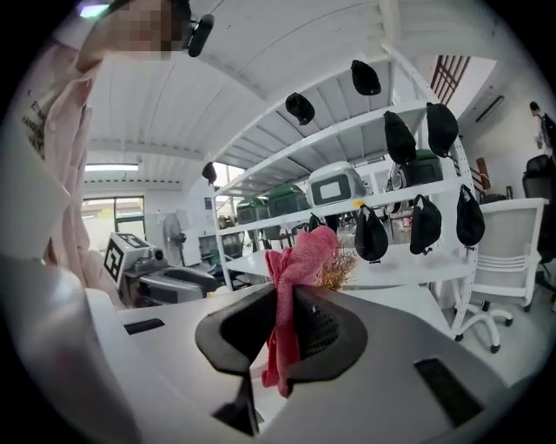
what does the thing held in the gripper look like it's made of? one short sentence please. it looks like it's made of soft fabric, maybe towelling.
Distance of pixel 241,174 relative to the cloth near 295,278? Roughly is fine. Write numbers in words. one hundred ten centimetres
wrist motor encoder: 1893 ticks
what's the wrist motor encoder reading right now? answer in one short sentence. the wrist motor encoder reads 1893 ticks.
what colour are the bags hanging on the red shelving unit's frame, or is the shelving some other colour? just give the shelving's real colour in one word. white
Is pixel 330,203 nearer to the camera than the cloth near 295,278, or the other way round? the cloth near 295,278
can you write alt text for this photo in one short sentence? a wide-angle view from a gripper in a bright room with white shelves and dark bags hanging from them.
